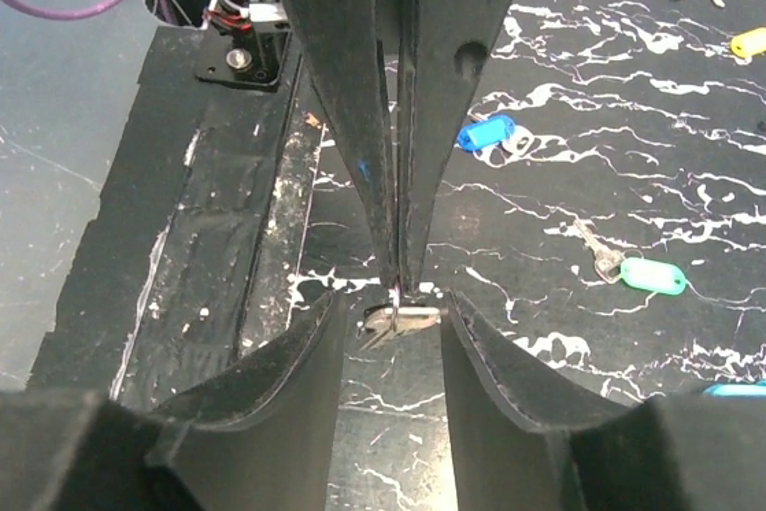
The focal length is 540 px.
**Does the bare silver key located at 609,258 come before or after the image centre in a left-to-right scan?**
after

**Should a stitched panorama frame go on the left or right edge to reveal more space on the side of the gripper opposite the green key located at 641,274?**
left

